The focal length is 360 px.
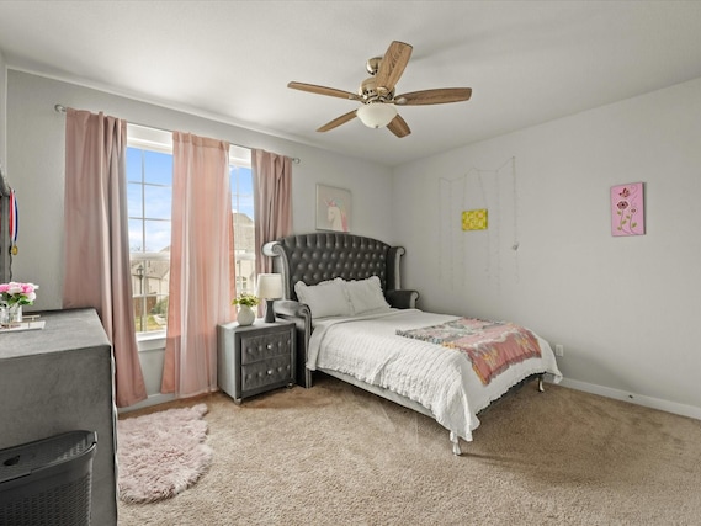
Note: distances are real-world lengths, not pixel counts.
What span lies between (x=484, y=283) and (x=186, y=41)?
359 cm

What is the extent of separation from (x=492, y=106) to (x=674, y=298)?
2188 millimetres

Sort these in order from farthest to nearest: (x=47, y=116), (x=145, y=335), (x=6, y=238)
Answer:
(x=145, y=335), (x=47, y=116), (x=6, y=238)

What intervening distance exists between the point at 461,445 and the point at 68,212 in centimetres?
327

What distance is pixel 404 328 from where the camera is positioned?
3137 millimetres

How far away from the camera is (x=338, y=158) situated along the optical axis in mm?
4553

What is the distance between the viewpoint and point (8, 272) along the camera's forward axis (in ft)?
6.89

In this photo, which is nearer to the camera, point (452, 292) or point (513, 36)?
point (513, 36)

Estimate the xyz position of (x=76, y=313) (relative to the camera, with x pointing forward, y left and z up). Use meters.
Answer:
(2.37, 1.84, -0.34)

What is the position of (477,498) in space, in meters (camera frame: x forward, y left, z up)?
(1.87, -0.66, -1.22)

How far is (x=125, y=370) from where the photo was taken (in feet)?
9.36

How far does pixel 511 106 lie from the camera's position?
3.23 m

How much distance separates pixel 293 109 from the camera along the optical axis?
3.29 m

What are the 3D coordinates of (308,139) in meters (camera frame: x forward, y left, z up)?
(4.14, 0.49, 1.43)

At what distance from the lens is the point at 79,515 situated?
1105mm

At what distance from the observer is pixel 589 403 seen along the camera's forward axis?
3.09 meters

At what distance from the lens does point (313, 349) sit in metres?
3.37

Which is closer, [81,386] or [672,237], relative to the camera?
[81,386]

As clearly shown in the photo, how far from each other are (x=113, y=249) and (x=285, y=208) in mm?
1698

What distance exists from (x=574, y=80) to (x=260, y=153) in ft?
9.38

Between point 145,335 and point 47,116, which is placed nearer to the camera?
point 47,116

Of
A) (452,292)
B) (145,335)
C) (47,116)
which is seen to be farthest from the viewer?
(452,292)

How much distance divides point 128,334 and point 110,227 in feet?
2.86
